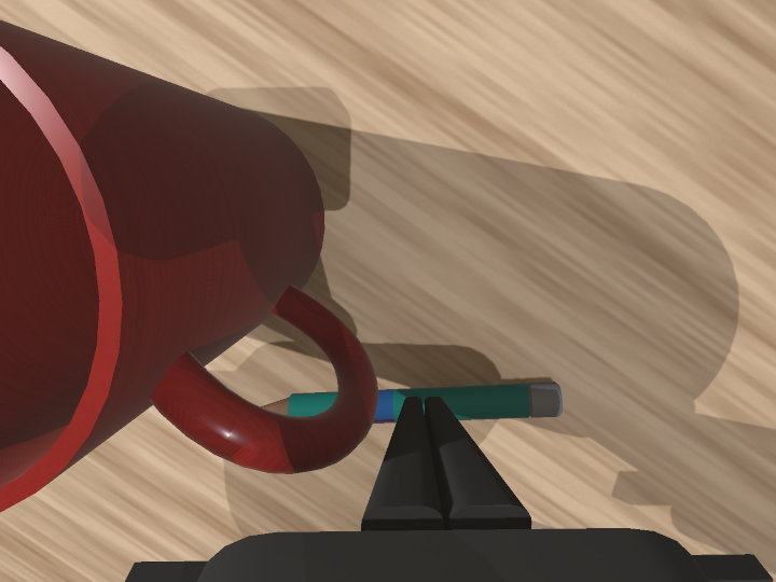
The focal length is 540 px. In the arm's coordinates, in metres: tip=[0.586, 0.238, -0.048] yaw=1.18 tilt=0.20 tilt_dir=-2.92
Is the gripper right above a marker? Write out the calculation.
Marker: pixel (455, 398)
Spot straight below the gripper: (428, 359)
Error right in the image ≈ 0.009 m
Error up in the image ≈ -0.009 m
Image right, in the arm's axes = (cos(yaw), sin(yaw)) = (cos(1.18), sin(1.18)) = (0.381, 0.925)
Image up, in the arm's axes = (-sin(yaw), cos(yaw)) = (-0.925, 0.381)
Move = error right * image right + error up * image up = 0.009 * (0.381, 0.925) + (-0.009) * (-0.925, 0.381) = (0.012, 0.005) m
Target = tip + move = (0.586, 0.238) + (0.012, 0.005) = (0.598, 0.243) m
Distance to move = sqrt(0.012^2 + 0.005^2) = 0.013 m
Lined up (within 0.02 m)? 0.013 < 0.02, so yes
